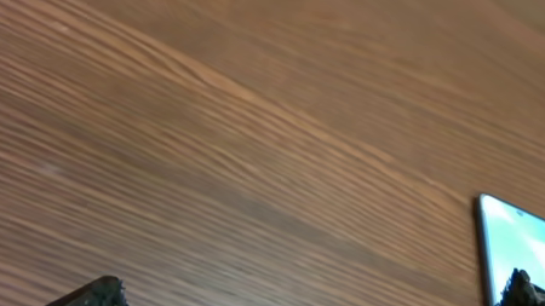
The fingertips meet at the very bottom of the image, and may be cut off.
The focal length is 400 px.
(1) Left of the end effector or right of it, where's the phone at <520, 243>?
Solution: Right.
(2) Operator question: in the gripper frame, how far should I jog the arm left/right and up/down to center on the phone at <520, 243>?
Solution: Right by 133mm; down by 93mm.
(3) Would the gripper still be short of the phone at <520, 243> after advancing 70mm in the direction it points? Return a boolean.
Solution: true
